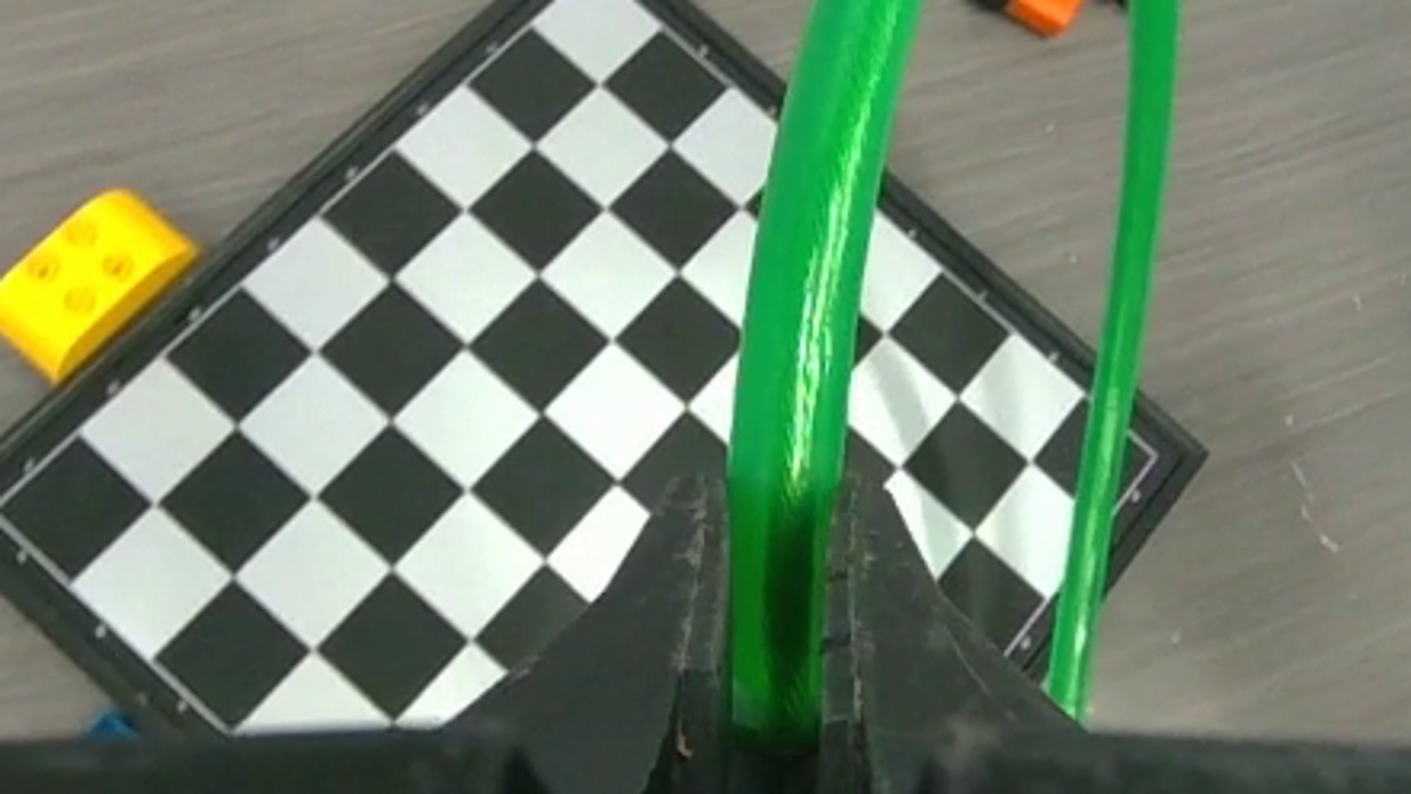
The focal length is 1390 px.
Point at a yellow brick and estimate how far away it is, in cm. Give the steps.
Pixel: (110, 257)
Opposite edges: (13, 348), (156, 215)
Span in pixels = √((156 − 13)² + (348 − 215)²) = 195 px
Actual span ≈ 6.2 cm
Distance = focal length × actual span / span in pixels = 1390 × 6.2 / 195 = 44.2 cm
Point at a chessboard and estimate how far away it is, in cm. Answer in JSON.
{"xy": [327, 494], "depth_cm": 46.1}
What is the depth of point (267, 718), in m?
0.438
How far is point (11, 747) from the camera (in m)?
0.034
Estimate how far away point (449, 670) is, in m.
0.452
